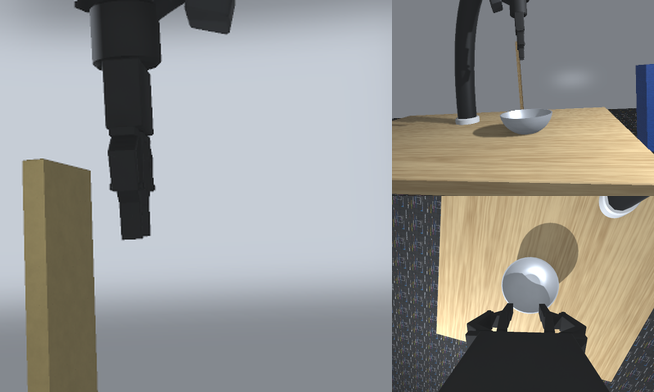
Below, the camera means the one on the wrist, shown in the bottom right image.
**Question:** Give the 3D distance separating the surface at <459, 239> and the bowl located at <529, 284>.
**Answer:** That's roughly 25.3 cm.

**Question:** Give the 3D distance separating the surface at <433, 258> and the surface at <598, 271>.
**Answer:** That's roughly 140.9 cm.

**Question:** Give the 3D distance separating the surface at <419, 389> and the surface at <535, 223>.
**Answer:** That's roughly 255.3 cm.

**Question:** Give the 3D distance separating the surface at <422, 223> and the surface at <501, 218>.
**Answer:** That's roughly 124.3 cm.

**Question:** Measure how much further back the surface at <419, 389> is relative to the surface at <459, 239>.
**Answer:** The surface at <419, 389> is 129.9 cm farther back.

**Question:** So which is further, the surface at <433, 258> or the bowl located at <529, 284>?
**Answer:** The surface at <433, 258> is the farther one.

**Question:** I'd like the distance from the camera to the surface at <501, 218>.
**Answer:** Close to 32.3 cm.

